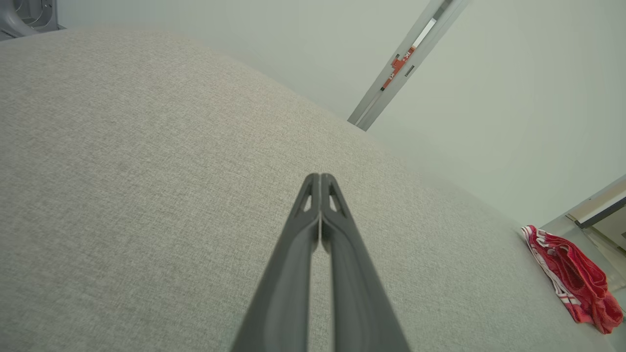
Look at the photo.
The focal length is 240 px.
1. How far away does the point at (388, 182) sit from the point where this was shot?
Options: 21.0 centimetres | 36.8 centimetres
36.8 centimetres
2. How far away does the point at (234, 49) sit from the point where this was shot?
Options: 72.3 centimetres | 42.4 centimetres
72.3 centimetres
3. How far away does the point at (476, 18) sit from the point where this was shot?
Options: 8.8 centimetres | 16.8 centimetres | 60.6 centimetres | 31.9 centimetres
60.6 centimetres
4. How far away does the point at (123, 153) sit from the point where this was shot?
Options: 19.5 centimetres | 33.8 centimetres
19.5 centimetres
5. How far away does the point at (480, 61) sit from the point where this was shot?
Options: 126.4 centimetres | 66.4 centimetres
66.4 centimetres
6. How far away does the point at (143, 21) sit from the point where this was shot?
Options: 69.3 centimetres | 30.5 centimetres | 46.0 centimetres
69.3 centimetres
